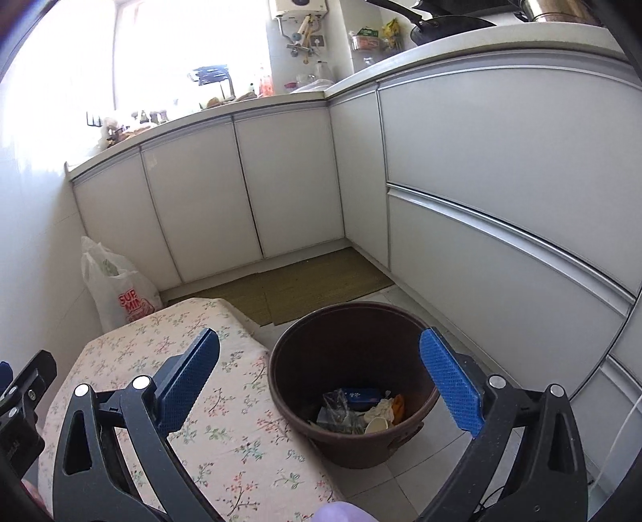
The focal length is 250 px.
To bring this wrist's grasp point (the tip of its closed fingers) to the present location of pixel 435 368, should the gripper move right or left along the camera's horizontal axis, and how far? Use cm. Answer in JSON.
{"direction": "right", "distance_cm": 4.7}

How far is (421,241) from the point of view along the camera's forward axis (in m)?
0.65

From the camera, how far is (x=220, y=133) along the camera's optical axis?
820mm

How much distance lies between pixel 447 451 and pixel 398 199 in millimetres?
684

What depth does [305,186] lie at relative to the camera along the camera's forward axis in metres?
1.03

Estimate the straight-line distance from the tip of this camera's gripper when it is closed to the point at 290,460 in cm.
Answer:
23.0

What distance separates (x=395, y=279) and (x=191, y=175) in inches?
35.61

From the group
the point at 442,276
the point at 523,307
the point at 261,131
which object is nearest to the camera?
the point at 523,307

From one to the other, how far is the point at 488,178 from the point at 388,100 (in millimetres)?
372

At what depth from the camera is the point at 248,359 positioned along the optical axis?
39.0cm

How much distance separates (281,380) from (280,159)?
2.818ft

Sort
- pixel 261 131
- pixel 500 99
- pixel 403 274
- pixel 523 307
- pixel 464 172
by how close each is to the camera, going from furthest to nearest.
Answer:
pixel 261 131
pixel 403 274
pixel 464 172
pixel 523 307
pixel 500 99

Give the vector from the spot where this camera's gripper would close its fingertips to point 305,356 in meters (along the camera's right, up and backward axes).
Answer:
(-0.029, -0.135, -0.300)

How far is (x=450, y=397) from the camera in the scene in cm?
7.3

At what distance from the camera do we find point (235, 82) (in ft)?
3.50

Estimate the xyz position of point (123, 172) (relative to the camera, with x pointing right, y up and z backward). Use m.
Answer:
(-0.806, 0.366, -0.719)

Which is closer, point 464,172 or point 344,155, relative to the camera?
point 464,172

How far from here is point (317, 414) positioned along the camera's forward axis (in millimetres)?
482

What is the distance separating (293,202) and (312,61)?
1.06m

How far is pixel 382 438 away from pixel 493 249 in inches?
15.96

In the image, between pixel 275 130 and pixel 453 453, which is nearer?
pixel 453 453

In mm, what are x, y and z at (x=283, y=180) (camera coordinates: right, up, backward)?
(-157, 341, -993)

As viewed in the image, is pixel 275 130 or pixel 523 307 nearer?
pixel 523 307

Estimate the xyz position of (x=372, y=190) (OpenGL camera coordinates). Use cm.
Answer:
(17.8, 25.1, -82.4)

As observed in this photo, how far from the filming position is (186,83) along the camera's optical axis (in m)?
1.07

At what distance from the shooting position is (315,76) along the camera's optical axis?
1154 millimetres

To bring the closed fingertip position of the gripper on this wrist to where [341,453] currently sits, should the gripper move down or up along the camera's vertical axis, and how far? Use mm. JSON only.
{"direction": "down", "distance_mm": 241}
